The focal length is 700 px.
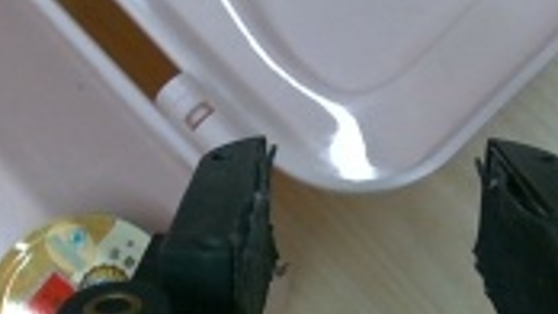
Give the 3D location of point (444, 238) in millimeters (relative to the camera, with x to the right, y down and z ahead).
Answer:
(60, 29, 248)

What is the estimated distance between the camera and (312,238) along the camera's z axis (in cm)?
25.3

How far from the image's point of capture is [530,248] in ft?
0.270

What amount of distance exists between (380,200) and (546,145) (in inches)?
2.54

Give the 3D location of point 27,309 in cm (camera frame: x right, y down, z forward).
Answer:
(-8.1, 4.9, 23.1)

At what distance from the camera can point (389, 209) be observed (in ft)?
0.827

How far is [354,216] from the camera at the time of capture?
25.3cm

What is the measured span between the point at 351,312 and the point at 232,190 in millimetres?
171

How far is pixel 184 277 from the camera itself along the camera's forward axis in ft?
0.243

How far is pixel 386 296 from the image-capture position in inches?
9.70

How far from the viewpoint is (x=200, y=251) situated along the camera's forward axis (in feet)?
0.242

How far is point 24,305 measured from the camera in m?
0.231

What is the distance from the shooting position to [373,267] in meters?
0.249

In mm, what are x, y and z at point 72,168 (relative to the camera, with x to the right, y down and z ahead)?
(-76, 4, 263)
